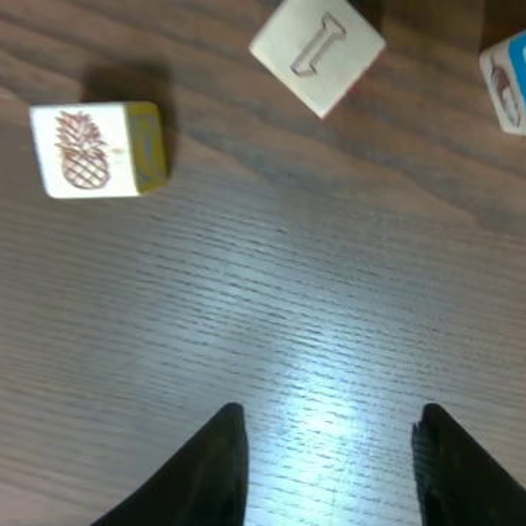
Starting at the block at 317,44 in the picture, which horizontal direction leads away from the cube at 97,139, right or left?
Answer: right
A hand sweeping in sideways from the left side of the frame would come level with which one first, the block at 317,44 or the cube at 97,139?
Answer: the cube
